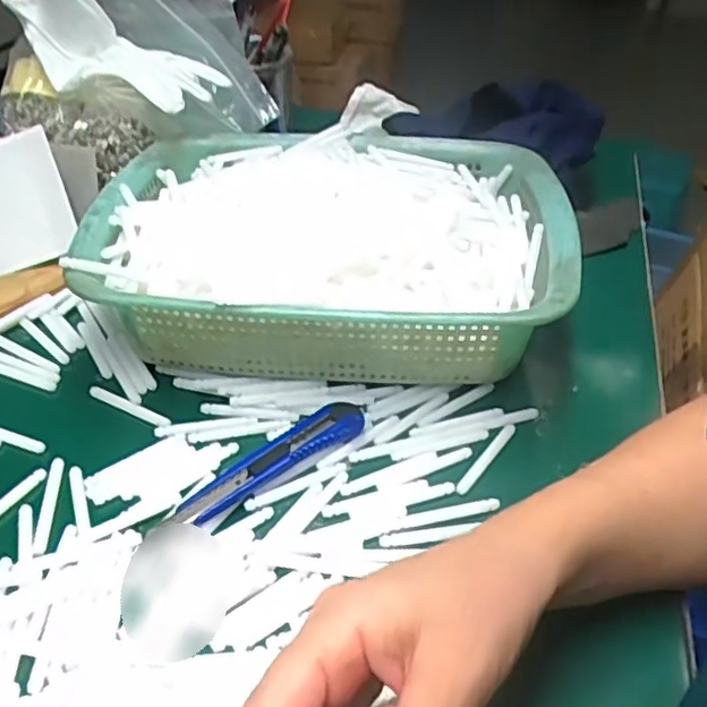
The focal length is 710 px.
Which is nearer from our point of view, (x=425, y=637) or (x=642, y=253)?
(x=425, y=637)

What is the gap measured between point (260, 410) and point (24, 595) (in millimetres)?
155

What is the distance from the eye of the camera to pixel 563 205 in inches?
17.67

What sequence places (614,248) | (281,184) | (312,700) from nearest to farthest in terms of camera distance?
(312,700) < (281,184) < (614,248)

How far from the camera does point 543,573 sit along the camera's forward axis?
0.247m

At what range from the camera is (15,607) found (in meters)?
0.322

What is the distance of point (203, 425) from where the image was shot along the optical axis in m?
0.410

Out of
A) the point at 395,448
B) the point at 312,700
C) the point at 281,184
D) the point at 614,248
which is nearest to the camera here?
the point at 312,700

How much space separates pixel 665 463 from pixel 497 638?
0.132 m

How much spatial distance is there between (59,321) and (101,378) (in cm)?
6.5

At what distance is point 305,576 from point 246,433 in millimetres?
102

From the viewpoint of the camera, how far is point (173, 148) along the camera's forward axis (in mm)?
528

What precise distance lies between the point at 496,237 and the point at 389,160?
4.28 inches

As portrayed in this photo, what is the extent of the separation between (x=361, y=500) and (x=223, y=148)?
1.014 feet

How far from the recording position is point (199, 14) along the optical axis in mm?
559

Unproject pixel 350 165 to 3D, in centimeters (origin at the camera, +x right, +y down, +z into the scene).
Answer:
(-0.2, -12.9, 48.5)

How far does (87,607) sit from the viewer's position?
32.3cm

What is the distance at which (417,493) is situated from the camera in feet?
1.237

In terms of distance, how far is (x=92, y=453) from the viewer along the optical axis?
0.393 metres

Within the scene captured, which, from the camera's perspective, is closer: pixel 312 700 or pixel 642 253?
pixel 312 700

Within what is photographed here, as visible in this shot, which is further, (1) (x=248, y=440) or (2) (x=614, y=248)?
(2) (x=614, y=248)

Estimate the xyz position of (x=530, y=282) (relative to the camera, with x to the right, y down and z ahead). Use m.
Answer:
(0.111, -0.044, 0.442)

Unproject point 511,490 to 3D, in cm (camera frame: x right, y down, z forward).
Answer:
(8.5, 7.4, 38.1)
